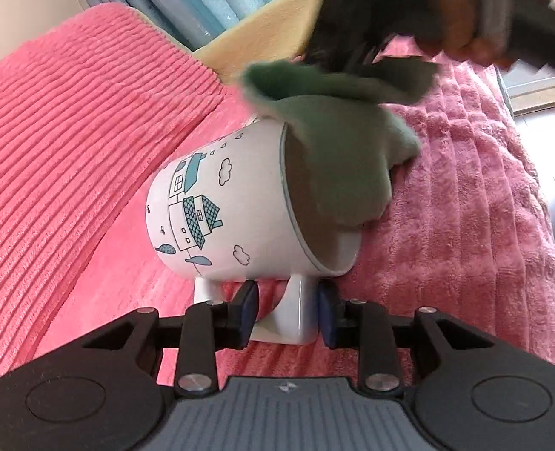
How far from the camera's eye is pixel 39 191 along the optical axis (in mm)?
387

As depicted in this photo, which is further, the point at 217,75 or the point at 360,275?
the point at 217,75

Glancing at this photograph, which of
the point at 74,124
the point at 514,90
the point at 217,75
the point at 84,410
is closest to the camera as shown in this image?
the point at 84,410

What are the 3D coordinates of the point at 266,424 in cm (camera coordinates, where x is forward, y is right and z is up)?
(5.1, -0.2, -3.7)

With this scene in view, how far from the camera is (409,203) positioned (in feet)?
0.617

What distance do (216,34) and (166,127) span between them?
14.68 inches

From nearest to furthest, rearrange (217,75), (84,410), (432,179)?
(84,410), (432,179), (217,75)

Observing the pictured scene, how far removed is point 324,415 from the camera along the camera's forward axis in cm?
5.3

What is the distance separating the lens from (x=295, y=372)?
157mm

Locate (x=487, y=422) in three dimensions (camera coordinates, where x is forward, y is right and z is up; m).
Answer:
(0.043, 0.040, -0.038)

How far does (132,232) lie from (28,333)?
0.226 metres

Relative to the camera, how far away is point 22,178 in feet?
1.201

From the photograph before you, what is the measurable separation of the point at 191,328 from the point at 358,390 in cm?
4.9

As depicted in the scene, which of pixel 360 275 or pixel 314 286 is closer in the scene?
pixel 314 286

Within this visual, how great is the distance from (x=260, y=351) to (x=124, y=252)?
25.9 centimetres

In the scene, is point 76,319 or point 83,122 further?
point 83,122

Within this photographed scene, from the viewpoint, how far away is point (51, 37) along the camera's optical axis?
1.497 feet

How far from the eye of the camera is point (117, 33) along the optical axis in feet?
1.884

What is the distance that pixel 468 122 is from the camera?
216 mm

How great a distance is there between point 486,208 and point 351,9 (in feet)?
0.457

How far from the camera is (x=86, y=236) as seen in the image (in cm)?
43.8

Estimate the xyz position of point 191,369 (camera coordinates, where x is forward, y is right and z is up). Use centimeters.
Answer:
(6.8, -2.0, -3.4)

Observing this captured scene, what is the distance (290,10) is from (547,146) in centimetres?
87.9
